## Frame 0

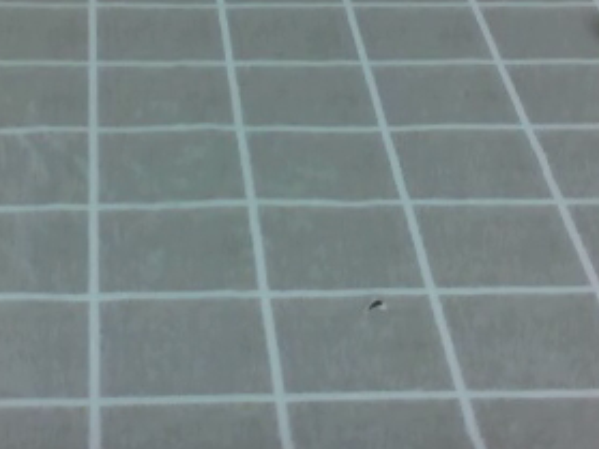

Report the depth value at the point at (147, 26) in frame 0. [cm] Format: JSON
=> {"answer_cm": 52.2}
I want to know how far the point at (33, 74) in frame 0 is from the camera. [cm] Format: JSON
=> {"answer_cm": 49.0}
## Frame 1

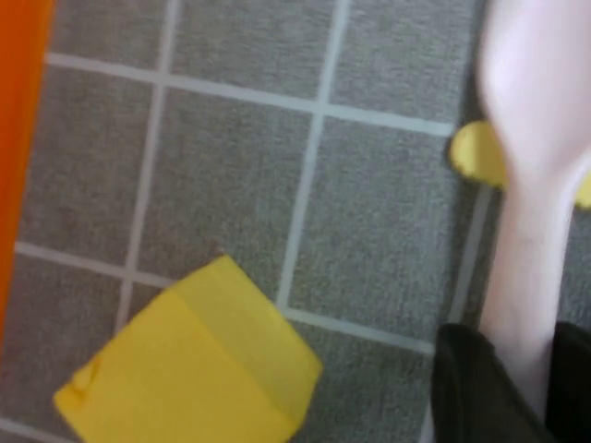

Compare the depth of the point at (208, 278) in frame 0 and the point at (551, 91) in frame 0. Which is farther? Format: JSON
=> {"answer": "point at (551, 91) in frame 0"}
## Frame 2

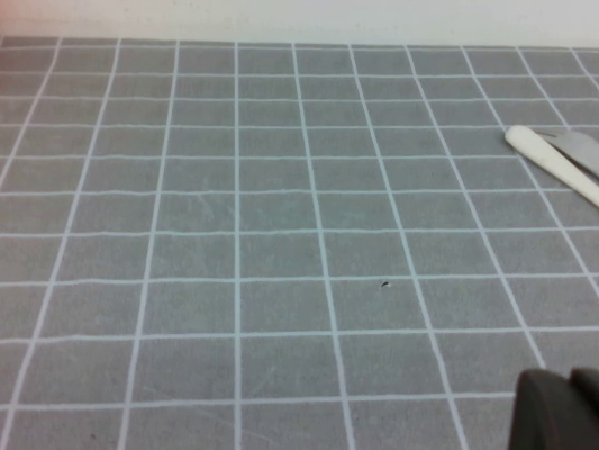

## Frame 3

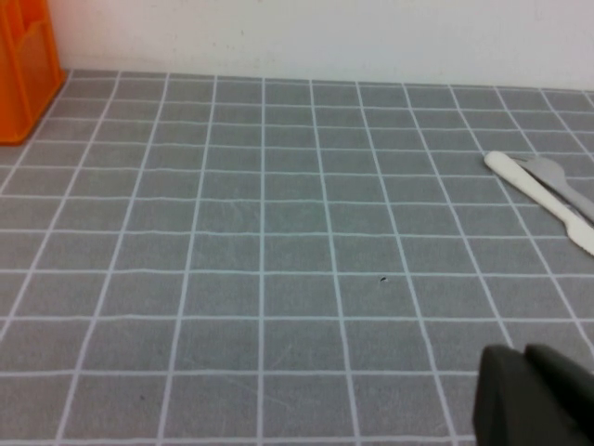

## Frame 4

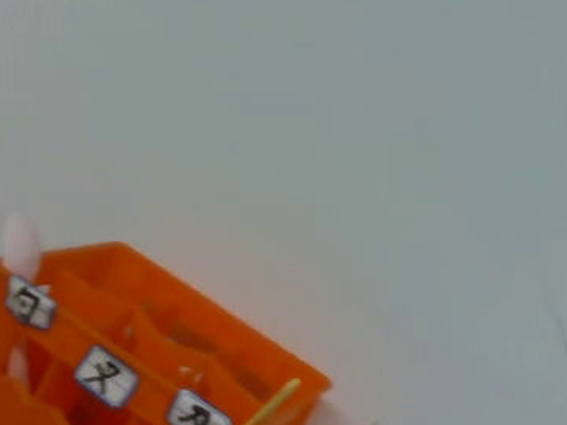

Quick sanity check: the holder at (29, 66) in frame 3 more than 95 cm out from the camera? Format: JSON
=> {"answer": false}
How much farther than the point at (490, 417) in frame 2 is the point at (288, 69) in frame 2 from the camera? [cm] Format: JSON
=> {"answer_cm": 26.5}
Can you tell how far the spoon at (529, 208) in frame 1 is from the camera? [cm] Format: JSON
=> {"answer_cm": 11.1}
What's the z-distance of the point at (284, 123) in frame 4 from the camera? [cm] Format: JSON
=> {"answer_cm": 66.5}
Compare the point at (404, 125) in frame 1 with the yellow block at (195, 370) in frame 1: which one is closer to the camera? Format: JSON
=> {"answer": "yellow block at (195, 370) in frame 1"}
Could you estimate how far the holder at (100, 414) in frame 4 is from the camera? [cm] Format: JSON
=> {"answer_cm": 58.8}
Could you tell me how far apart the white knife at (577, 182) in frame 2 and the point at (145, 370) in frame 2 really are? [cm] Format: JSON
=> {"answer_cm": 33.7}
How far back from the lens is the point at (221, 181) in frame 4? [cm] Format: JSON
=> {"answer_cm": 69.0}
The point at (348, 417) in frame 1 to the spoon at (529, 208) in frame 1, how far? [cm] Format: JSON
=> {"answer_cm": 6.5}
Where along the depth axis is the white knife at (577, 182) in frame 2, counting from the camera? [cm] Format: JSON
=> {"answer_cm": 50.3}
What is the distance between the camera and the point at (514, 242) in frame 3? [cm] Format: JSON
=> {"answer_cm": 45.8}
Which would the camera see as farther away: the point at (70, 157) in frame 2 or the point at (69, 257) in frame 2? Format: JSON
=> {"answer": "point at (70, 157) in frame 2"}
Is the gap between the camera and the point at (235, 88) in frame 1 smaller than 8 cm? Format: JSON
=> {"answer": false}
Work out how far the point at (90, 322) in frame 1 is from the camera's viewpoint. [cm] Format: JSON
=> {"answer_cm": 14.7}
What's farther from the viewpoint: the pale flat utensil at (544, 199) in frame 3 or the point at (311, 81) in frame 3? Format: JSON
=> {"answer": "point at (311, 81) in frame 3"}
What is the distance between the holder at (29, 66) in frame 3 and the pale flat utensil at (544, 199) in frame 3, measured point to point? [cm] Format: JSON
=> {"answer_cm": 48.6}
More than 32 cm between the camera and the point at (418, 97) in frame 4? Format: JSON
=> {"answer": true}
